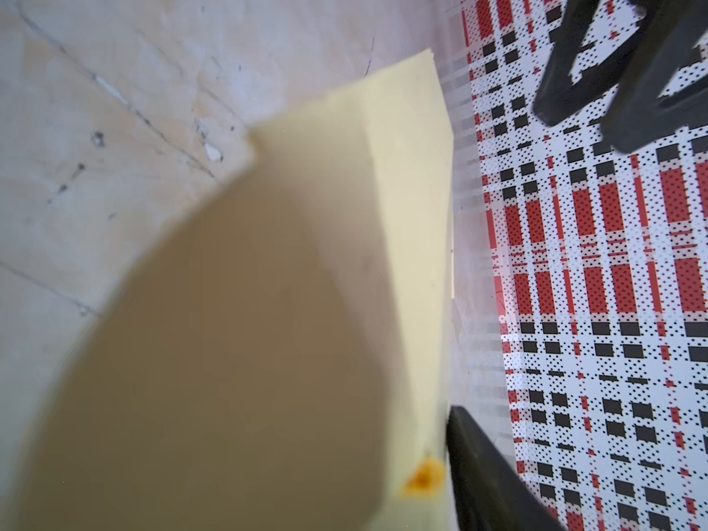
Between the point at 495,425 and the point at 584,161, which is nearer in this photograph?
the point at 495,425

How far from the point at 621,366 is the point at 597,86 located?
46.6 centimetres

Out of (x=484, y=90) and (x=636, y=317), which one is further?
(x=484, y=90)

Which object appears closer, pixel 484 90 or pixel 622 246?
pixel 622 246

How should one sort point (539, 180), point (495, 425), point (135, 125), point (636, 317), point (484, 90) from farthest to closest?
point (484, 90) → point (539, 180) → point (636, 317) → point (495, 425) → point (135, 125)

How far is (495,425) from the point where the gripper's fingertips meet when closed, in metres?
0.38

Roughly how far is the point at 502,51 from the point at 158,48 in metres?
0.60

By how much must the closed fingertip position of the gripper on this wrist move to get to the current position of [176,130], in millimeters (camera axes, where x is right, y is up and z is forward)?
(-65, 93, 12)

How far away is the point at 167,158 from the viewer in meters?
0.10

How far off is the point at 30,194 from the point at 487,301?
17.60 inches

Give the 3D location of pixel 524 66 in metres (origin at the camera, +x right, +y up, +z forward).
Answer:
(0.294, 0.322, 0.497)

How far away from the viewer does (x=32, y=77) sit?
8.0cm

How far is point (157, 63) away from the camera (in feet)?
0.34

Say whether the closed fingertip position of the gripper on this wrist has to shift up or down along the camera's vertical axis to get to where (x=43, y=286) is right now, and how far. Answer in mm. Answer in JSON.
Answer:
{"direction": "up", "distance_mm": 43}

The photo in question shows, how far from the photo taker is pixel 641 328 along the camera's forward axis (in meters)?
0.42

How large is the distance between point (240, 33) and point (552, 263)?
0.53m

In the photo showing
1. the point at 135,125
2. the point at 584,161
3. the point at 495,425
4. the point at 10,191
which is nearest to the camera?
the point at 10,191

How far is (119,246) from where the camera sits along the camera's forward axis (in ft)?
0.30

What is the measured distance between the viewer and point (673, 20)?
8.3 centimetres

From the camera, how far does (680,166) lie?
0.39m

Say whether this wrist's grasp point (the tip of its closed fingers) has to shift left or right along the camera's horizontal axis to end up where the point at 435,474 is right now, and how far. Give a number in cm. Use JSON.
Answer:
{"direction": "right", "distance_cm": 2.3}

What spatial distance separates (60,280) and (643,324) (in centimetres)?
60.4

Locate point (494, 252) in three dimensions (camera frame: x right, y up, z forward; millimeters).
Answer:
(259, 23, 540)

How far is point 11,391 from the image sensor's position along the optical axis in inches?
2.88

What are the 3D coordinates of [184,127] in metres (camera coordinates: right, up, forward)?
(-0.061, 0.047, 0.110)

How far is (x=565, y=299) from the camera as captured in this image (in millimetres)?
475

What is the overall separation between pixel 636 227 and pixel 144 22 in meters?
0.58
